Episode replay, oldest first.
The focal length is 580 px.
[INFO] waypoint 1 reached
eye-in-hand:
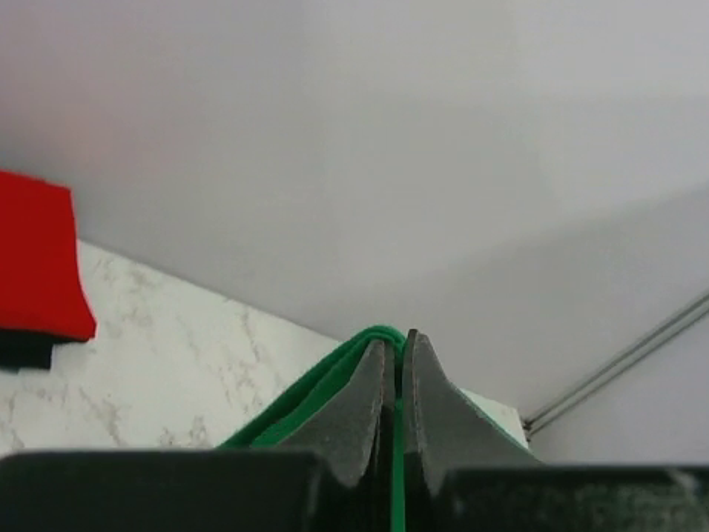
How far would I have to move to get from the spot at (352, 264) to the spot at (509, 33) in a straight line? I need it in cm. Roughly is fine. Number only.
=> 40
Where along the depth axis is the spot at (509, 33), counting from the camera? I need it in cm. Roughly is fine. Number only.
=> 65
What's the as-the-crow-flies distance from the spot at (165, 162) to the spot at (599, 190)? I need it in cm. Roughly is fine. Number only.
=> 59
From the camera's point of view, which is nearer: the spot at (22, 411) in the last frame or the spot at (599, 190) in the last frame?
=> spot at (22, 411) in the last frame
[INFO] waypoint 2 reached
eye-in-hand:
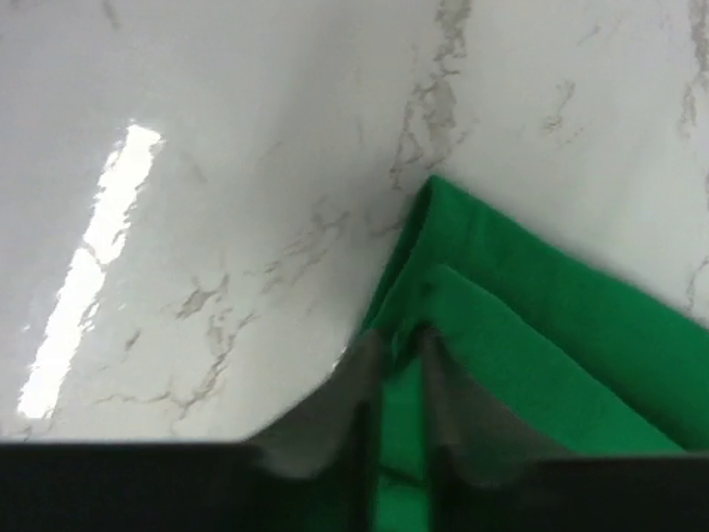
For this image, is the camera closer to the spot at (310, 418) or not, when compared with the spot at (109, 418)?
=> yes
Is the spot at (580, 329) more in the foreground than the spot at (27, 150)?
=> no
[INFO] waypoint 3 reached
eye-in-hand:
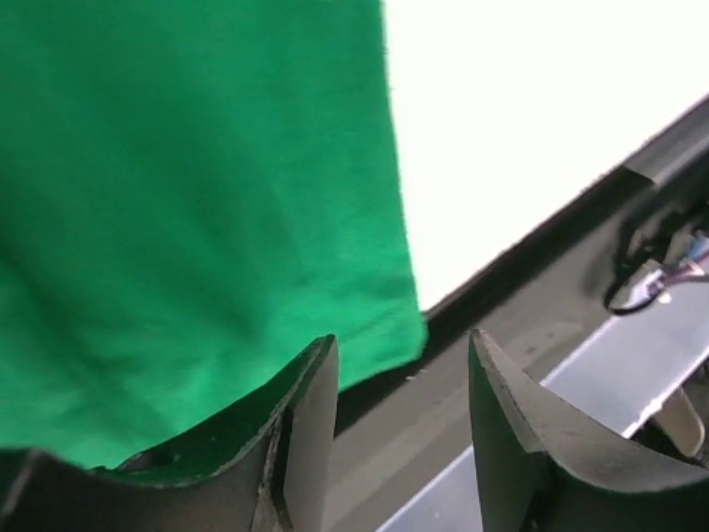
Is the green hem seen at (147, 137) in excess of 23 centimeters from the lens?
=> no
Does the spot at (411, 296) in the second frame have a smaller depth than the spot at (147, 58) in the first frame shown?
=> yes
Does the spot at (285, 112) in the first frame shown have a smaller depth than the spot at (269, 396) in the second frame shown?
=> no
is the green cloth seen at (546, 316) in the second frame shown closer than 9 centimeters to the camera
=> no
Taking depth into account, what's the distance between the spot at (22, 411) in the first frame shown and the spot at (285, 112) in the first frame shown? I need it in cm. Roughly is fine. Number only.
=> 44
